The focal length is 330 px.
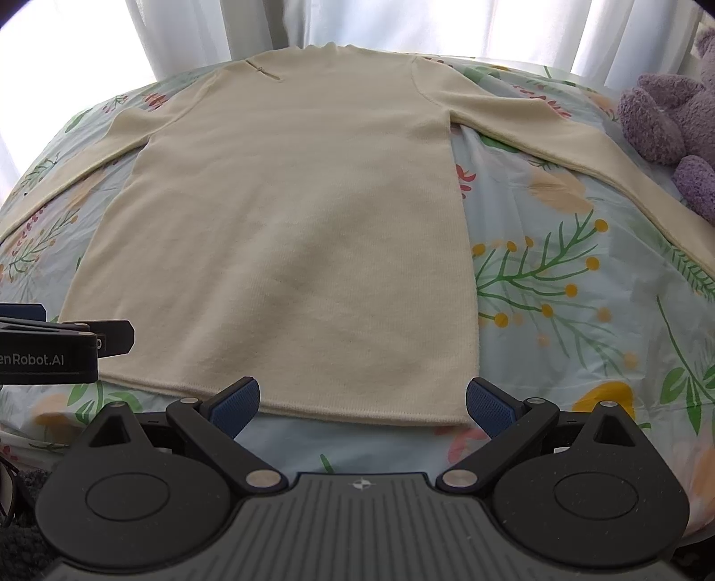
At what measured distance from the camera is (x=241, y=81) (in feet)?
1.352

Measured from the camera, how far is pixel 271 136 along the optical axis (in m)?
0.330

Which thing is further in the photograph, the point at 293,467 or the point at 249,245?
the point at 249,245

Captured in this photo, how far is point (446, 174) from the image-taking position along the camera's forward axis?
292mm

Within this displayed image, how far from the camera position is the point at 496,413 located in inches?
4.27

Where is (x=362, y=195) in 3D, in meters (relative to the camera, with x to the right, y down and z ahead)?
(-0.001, -0.094, 0.277)

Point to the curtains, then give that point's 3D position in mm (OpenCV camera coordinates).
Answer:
(402, 22), at (72, -517, 446)

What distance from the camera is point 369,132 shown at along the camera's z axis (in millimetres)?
322

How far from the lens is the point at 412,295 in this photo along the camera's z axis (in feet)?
0.774

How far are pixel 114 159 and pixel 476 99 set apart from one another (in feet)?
1.687

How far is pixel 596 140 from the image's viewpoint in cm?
30.5

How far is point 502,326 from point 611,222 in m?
0.166

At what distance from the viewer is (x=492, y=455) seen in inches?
2.53

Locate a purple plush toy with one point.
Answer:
[661, 120]

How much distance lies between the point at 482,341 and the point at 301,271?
14.0 centimetres

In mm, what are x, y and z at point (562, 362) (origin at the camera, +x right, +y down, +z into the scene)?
(146, 42, 211)

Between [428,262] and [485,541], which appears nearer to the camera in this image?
[485,541]

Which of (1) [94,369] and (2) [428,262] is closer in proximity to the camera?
(1) [94,369]

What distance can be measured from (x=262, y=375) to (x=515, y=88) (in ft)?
1.599
